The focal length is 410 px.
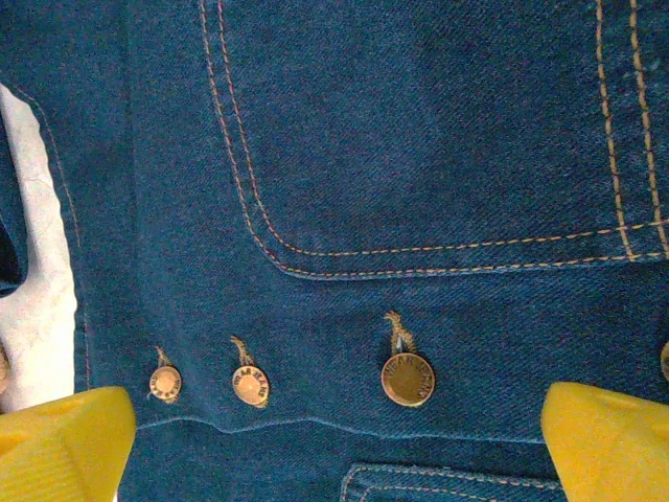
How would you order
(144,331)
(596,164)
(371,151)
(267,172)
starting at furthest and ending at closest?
(144,331) > (267,172) > (371,151) > (596,164)

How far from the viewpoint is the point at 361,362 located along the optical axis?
0.459ft

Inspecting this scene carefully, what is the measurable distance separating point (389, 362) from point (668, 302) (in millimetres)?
74

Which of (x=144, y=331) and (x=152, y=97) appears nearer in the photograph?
(x=152, y=97)

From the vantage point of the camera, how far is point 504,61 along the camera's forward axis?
102 millimetres

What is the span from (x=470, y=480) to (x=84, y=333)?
235 millimetres

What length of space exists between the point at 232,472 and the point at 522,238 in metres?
0.175

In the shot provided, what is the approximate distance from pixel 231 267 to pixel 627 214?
13.0 cm

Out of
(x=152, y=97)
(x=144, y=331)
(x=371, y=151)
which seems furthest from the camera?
(x=144, y=331)

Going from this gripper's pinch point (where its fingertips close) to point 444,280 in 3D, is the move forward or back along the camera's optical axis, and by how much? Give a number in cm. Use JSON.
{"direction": "forward", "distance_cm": 2.7}

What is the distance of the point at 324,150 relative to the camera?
0.132 meters

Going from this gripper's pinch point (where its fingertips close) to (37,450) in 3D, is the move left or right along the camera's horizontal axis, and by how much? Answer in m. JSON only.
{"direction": "left", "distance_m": 0.049}

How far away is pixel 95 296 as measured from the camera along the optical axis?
0.792 ft

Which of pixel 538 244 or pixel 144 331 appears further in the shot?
pixel 144 331

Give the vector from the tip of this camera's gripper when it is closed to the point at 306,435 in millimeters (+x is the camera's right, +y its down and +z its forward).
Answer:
(-11, 40, 76)

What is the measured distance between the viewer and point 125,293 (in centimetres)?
22.5

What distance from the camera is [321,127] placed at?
0.131 metres

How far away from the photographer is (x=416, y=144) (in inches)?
4.56

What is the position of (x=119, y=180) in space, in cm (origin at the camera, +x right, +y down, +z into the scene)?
(-10.7, -3.7, 20.8)

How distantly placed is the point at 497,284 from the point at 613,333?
1.16 inches

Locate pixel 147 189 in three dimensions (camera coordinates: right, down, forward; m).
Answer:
(-0.083, -0.029, 0.187)

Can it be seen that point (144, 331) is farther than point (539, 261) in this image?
Yes

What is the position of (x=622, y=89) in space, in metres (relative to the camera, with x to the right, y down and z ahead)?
(0.065, -0.036, 0.090)

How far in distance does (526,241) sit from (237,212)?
0.102m

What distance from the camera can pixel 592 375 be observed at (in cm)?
10.6

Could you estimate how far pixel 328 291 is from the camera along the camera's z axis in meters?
0.142

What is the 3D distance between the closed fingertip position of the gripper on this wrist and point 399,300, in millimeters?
46
